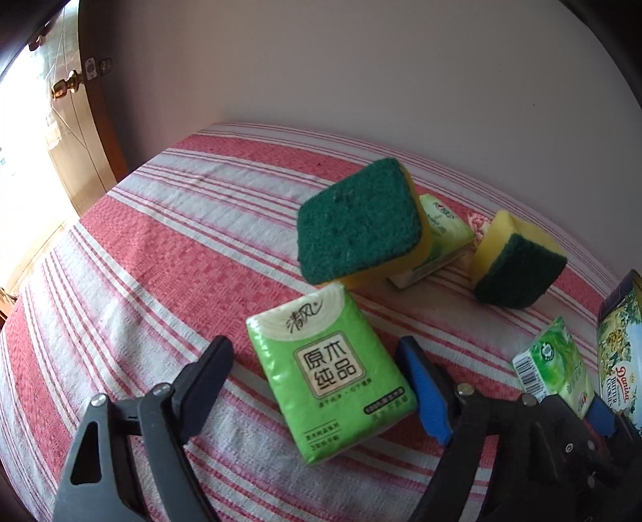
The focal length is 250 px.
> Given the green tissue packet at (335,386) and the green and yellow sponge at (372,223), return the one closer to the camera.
The green tissue packet.
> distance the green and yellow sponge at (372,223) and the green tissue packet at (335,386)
7.0 cm.
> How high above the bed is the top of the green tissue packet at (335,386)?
2.7 cm.
